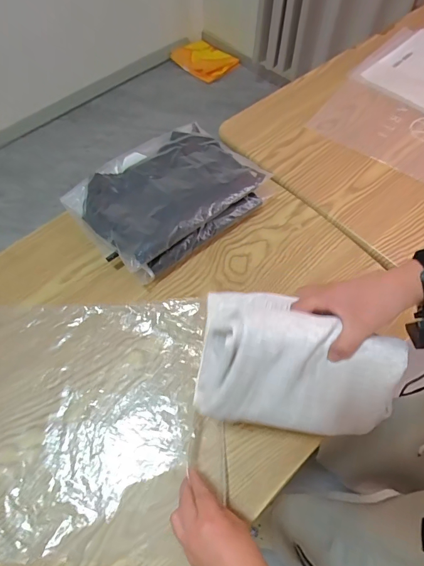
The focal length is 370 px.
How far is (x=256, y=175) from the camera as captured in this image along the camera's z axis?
666 mm

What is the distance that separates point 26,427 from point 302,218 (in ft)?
1.890

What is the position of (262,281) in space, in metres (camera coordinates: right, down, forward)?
(0.088, -0.003, 0.635)

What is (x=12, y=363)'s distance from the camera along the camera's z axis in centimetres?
56.3

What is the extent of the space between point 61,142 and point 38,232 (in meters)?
1.486

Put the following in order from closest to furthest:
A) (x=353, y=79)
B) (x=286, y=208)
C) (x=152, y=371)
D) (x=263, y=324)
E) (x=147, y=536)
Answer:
(x=263, y=324), (x=147, y=536), (x=152, y=371), (x=286, y=208), (x=353, y=79)

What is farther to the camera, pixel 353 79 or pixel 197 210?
pixel 353 79

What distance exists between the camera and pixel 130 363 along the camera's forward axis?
0.566 m

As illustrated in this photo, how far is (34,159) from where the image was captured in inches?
72.97

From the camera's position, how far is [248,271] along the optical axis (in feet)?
2.113

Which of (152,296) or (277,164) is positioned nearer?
(152,296)

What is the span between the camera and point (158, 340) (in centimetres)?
57.6

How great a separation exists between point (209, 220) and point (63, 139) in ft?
5.463

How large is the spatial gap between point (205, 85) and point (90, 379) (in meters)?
1.983

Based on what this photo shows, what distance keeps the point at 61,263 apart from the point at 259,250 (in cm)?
35.6

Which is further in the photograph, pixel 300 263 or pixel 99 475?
pixel 300 263

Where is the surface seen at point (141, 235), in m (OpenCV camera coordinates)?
(-0.111, -0.074, 0.576)

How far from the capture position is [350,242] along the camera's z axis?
67.9cm

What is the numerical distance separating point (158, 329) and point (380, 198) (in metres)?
0.500

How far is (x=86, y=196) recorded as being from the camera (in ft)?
2.117

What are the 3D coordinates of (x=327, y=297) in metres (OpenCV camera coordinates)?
(0.125, 0.015, 0.397)

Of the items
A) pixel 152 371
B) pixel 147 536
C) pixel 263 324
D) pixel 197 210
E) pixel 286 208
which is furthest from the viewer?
pixel 286 208

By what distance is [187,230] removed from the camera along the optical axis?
1.961 ft
